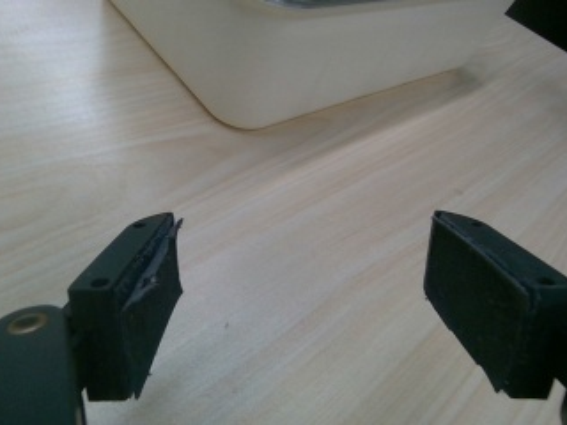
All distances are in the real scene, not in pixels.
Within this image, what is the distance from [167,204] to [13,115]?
9.1 cm

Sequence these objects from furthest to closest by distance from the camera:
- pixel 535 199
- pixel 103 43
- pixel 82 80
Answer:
pixel 535 199 > pixel 103 43 > pixel 82 80

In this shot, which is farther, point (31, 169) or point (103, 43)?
point (103, 43)

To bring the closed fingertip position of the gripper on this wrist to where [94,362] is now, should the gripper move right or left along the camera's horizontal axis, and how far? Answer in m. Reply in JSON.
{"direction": "left", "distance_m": 0.038}

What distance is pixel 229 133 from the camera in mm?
220

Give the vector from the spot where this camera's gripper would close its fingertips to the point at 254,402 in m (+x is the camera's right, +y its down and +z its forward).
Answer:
(-0.015, 0.062, 0.025)

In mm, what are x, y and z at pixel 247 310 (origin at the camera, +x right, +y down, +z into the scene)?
(-15, 41, 159)

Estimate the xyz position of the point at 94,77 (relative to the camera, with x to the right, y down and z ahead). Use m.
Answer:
(-0.110, -0.079, 0.217)

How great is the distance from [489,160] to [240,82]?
198 millimetres

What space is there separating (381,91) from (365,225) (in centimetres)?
14.1

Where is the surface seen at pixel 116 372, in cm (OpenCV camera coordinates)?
(-3.0, 2.8, 6.7)

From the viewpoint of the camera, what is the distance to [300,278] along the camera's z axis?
0.176 meters

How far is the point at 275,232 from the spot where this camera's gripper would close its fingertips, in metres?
0.074

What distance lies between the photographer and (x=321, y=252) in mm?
189

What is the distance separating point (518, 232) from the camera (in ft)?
0.802

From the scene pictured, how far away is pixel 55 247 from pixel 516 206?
0.887 ft

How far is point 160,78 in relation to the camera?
23.2 centimetres

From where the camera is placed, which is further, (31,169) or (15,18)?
(15,18)

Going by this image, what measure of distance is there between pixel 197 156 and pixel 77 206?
65 millimetres

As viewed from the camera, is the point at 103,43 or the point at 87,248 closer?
the point at 87,248

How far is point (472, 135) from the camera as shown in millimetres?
301

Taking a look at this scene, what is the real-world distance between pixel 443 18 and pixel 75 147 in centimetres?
24.0

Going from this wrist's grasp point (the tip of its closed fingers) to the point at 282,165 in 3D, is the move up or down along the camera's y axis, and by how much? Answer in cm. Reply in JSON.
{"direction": "up", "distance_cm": 3.4}

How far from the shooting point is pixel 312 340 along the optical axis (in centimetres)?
16.0

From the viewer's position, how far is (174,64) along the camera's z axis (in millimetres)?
228

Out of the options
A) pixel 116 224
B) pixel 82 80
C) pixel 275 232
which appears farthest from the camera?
pixel 82 80

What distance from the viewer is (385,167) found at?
244 millimetres
